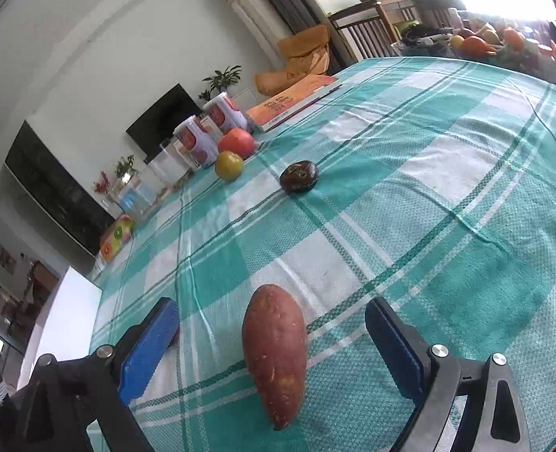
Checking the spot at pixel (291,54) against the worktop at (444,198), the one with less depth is the worktop at (444,198).
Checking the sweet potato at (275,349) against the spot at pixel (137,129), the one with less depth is the sweet potato at (275,349).
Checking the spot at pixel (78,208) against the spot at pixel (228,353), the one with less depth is the spot at pixel (228,353).
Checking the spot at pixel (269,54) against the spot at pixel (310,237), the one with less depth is the spot at pixel (310,237).
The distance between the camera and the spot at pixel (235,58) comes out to 2.3 m.
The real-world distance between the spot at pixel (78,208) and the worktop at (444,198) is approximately 3.7 m.
